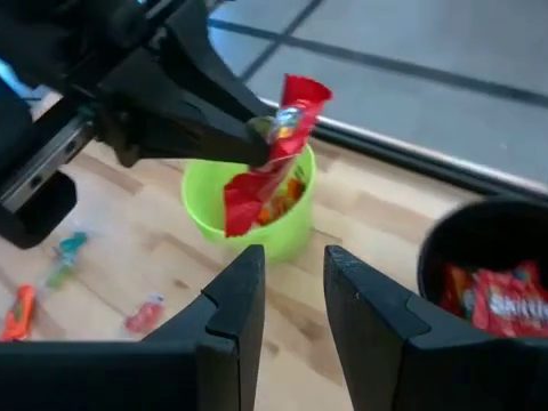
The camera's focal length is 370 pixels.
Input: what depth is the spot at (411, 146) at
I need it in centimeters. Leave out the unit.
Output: 49.7
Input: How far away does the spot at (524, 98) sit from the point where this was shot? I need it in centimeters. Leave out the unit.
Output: 152.3
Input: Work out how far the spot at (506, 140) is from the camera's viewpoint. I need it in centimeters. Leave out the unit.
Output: 143.5
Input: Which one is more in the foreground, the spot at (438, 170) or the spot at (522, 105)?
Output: spot at (438, 170)
